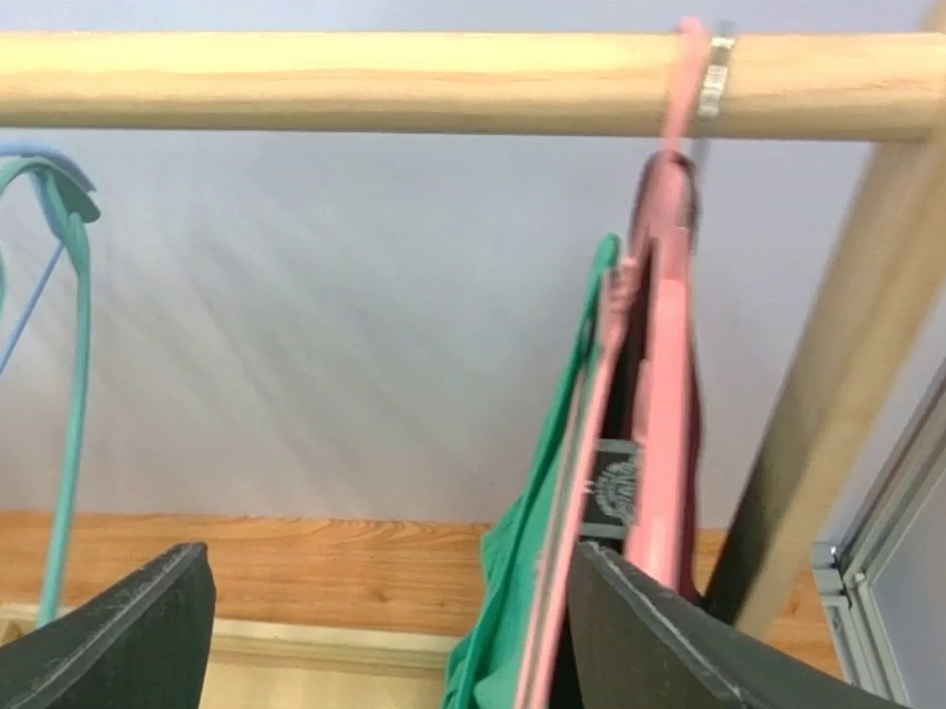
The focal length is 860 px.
Give a pixel on a wooden rail, and its distance along the optical axis in mm.

(249, 78), 253 millimetres

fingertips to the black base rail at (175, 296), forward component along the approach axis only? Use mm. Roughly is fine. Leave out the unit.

can't see any black base rail

